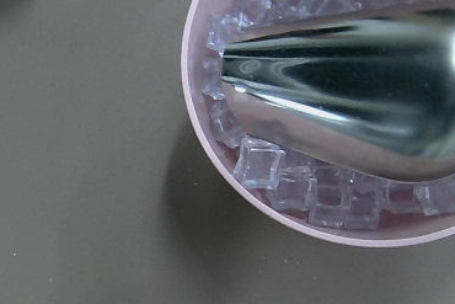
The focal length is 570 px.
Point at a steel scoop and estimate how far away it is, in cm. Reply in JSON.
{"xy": [400, 95], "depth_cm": 28.2}
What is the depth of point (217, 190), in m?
0.392
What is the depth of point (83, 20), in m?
0.414
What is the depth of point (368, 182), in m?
0.328
